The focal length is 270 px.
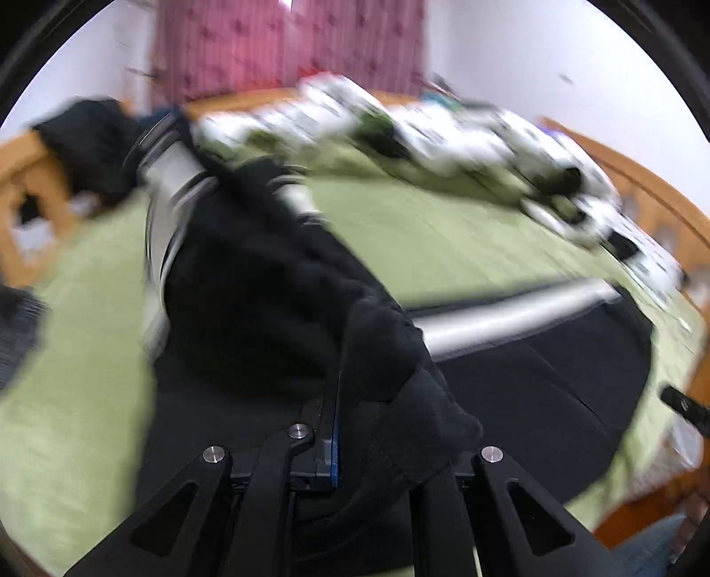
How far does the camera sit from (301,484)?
0.205ft

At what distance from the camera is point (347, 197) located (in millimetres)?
611

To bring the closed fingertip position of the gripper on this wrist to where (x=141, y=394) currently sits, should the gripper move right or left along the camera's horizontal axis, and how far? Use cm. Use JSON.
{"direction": "left", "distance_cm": 22.2}

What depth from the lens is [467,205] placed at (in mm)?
650

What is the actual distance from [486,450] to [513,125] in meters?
0.813

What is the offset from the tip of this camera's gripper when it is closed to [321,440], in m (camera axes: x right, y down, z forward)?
(-0.009, 0.006, -0.053)

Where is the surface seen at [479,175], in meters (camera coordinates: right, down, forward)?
(0.368, -0.379, 0.655)

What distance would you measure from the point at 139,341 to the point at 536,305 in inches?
21.04

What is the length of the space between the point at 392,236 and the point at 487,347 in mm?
278

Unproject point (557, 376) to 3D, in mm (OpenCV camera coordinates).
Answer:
(244, 80, 247)

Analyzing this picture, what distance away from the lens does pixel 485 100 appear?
55.53 inches

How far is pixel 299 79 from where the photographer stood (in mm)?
1572

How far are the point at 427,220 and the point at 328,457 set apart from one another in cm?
55.2

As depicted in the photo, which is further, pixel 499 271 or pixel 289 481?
pixel 499 271

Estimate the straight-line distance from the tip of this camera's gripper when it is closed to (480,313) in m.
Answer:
0.235

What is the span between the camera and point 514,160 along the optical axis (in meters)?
0.594

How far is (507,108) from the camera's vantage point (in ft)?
4.081

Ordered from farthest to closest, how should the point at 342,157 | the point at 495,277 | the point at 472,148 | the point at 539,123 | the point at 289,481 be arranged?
the point at 539,123 > the point at 342,157 > the point at 472,148 > the point at 495,277 > the point at 289,481

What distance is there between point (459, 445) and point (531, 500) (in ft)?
0.092

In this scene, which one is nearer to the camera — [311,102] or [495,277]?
[495,277]

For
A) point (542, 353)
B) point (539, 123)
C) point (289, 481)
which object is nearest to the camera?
point (289, 481)

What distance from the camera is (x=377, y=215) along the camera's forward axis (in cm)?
54.0

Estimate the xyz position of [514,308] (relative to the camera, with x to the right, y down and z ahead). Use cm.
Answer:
(21.6, 0.0, 31.3)

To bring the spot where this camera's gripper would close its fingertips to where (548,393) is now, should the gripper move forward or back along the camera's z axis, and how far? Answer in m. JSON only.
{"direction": "forward", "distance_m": 0.103}

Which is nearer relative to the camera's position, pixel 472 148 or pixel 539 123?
pixel 472 148

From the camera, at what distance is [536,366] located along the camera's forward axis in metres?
0.256

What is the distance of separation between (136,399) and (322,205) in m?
0.502
